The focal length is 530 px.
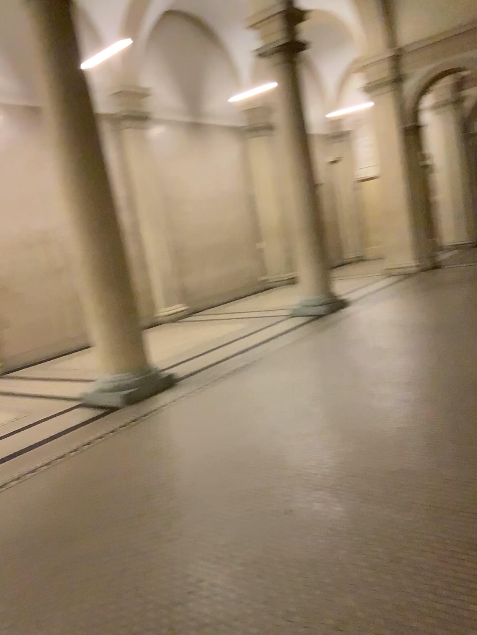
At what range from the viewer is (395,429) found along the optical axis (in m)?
3.46

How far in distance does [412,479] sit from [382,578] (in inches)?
32.0

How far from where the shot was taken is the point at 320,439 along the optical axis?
3.53 metres

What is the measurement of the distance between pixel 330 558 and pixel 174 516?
952 millimetres

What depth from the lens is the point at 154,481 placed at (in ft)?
11.0

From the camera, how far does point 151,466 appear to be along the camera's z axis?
3598mm

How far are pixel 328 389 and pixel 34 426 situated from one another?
2.71 m

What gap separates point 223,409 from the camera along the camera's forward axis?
15.0ft

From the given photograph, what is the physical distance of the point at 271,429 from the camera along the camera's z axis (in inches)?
153

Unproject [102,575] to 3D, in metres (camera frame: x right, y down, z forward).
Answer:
(-0.62, 1.22, 2.43)

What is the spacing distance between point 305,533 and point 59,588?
1.15 m

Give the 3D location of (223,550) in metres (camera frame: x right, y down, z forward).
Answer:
(-0.06, 1.11, 2.45)

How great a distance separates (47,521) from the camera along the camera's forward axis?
10.0 ft

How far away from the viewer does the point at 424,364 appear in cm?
466

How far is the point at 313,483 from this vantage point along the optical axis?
2.93 m

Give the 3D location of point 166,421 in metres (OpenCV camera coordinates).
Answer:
(-0.61, 0.95, 4.52)
